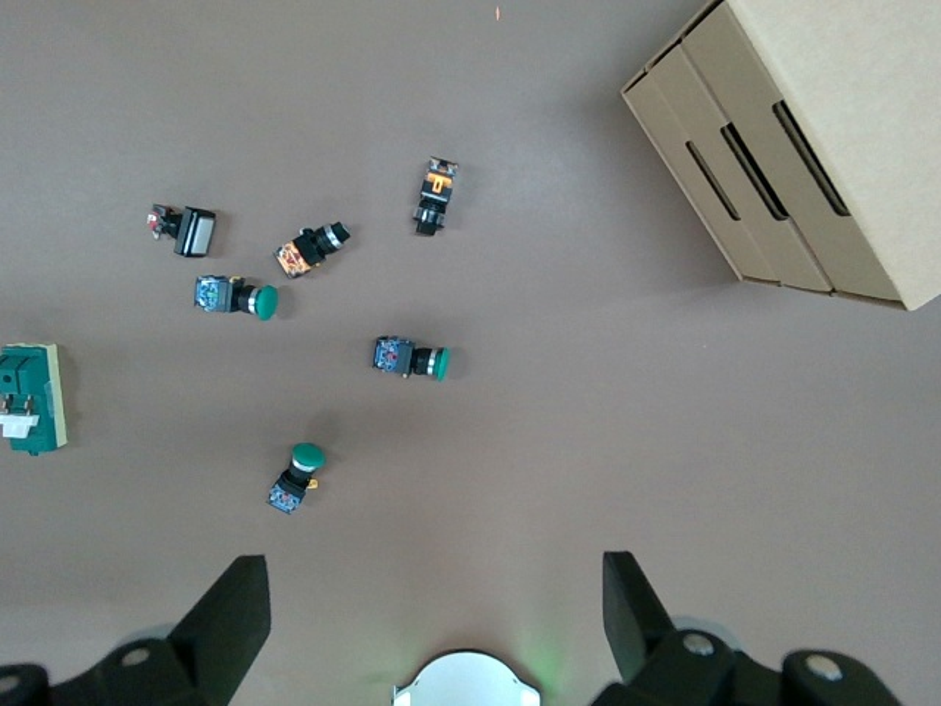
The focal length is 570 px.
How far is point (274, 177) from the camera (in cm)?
60.1
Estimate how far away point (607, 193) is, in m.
0.605
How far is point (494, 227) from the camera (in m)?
0.612
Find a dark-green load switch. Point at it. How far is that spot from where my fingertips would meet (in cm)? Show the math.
Where the fingertips would meet: at (436, 562), depth ≈ 16.4 cm
Dark-green load switch: at (31, 383), depth ≈ 60.9 cm
Ahead = object depth - fingertip depth = 60.9 - 16.4 = 44.5 cm
Right of the fingertips ≈ -46.7 cm
Down from the fingertips ≈ -3.0 cm
Total distance = √(ahead² + right² + down²) = √(44.5² + (-46.7)² + (-3.0)²) = 64.6 cm
